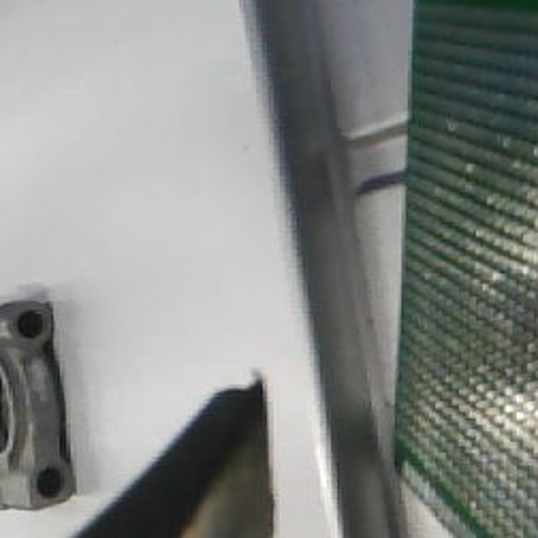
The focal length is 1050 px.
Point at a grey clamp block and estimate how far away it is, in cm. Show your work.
Location: (20, 398)
Opposite edges: (7, 305), (29, 508)
Apparent size = √((29 - 7)² + (508 - 305)²) = 204 px
Actual size ≈ 5.1 cm
Distance from the camera = focal length × actual size / apparent size = 1050 × 5.1 / 204 = 26.2 cm
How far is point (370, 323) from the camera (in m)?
0.17
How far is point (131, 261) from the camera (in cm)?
23.9
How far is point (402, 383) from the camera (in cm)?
15.9
